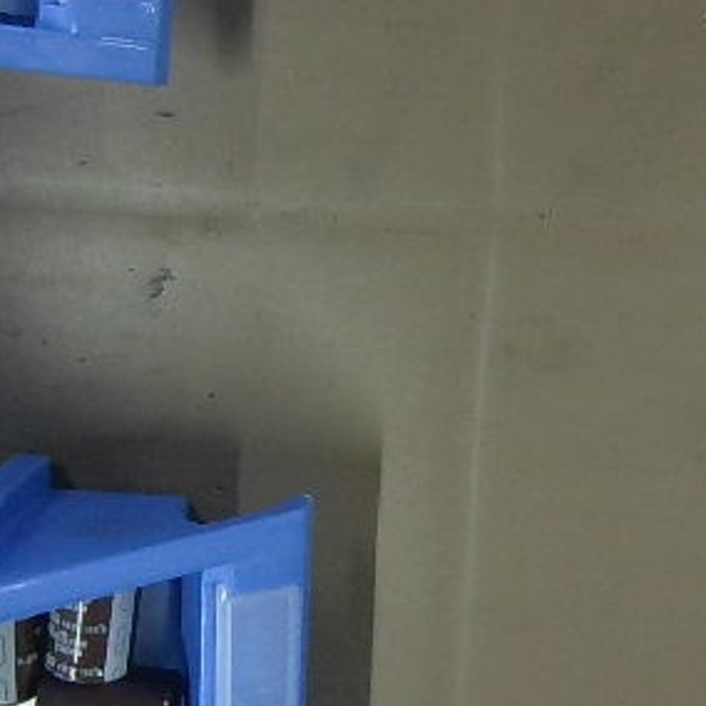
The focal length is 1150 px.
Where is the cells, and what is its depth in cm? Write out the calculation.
Pixel: (80, 650)
Endpoints: (50, 637), (130, 637)
Apparent size = 130 - 50 = 80 px
Physical size ≈ 2.7 cm
Depth = focal length · physical size / apparent size = 1150 · 2.7 / 80 = 38.8 cm
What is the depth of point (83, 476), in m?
0.443
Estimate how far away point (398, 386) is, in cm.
43.6
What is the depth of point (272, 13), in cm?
40.9
